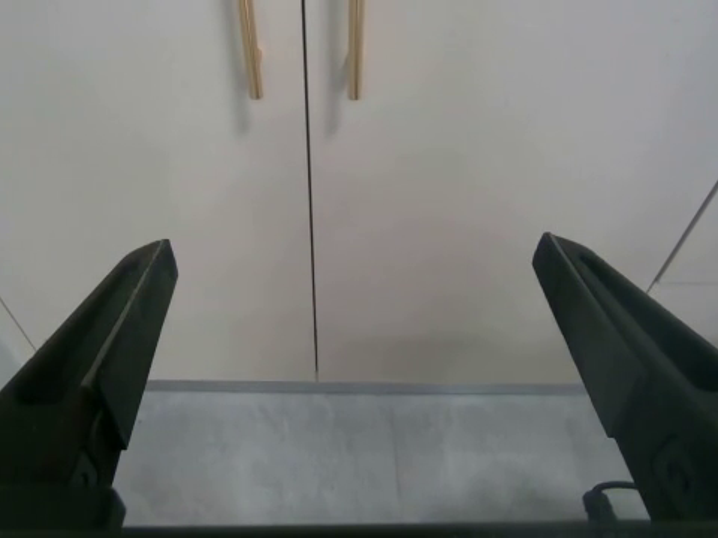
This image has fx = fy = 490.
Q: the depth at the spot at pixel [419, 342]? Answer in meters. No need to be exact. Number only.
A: 0.58
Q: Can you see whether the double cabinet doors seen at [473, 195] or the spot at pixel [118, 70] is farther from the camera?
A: double cabinet doors seen at [473, 195]
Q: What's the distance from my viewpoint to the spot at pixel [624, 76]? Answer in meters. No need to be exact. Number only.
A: 0.38
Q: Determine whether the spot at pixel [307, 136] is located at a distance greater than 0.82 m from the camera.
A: no
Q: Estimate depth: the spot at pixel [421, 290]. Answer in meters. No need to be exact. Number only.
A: 0.52
